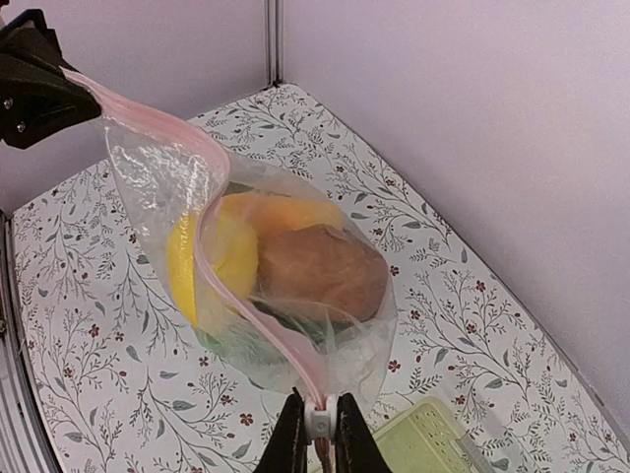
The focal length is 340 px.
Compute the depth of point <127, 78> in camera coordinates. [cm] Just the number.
54.9

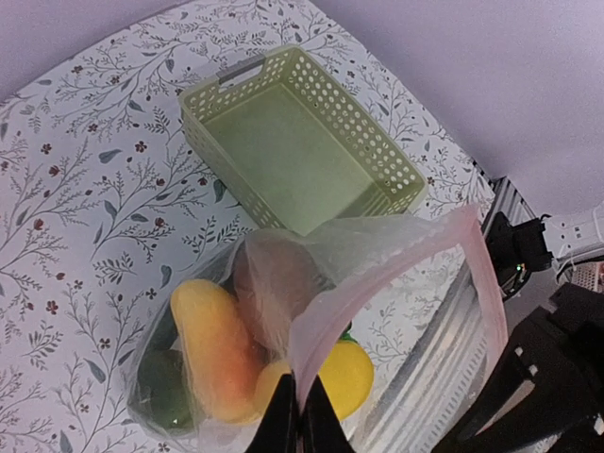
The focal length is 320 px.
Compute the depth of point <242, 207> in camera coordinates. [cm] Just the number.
41.2

